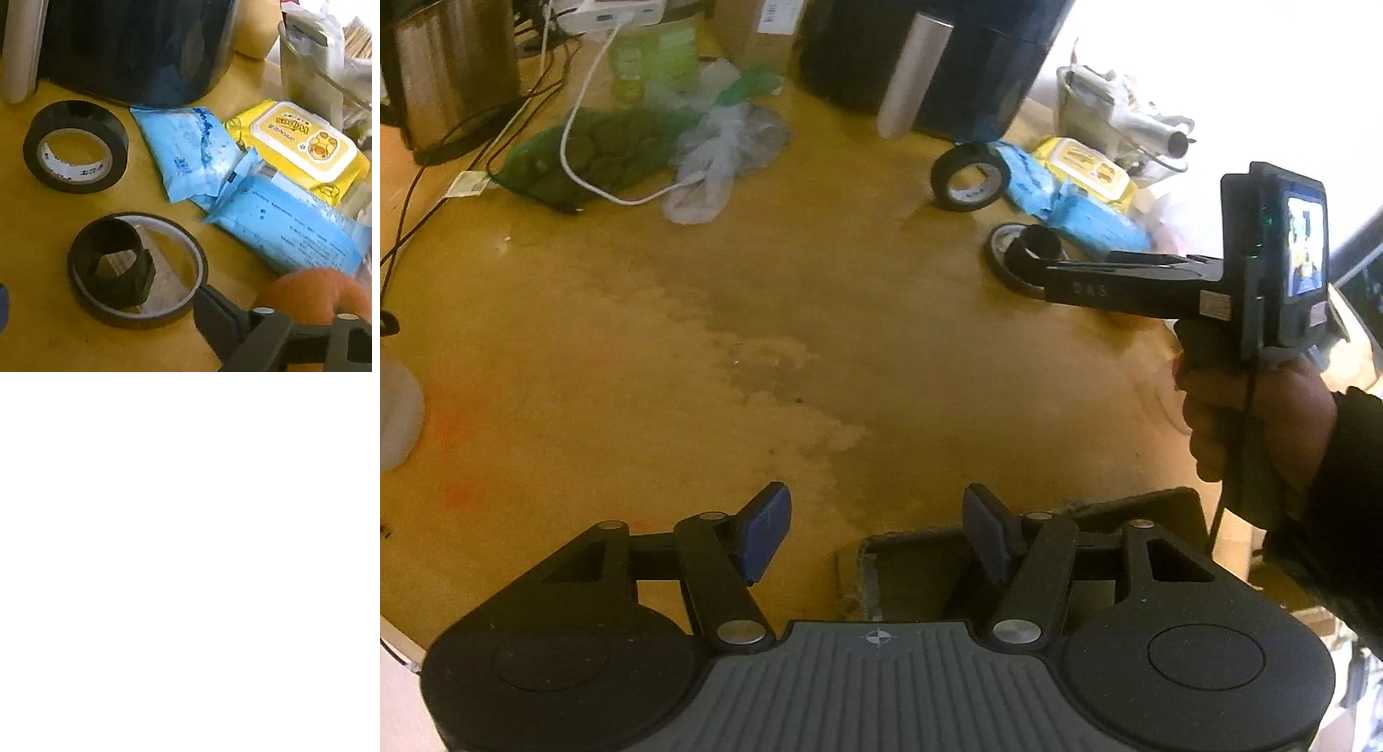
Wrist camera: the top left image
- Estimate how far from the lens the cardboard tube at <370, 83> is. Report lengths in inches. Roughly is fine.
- around 11 inches
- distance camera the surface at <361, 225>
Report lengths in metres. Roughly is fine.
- around 0.30 metres
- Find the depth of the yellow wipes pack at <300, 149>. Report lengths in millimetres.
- around 345 millimetres
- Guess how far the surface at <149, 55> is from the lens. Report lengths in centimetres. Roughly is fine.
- around 34 centimetres
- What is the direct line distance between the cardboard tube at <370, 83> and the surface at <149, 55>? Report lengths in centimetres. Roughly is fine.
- around 19 centimetres
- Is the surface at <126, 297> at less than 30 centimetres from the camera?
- yes
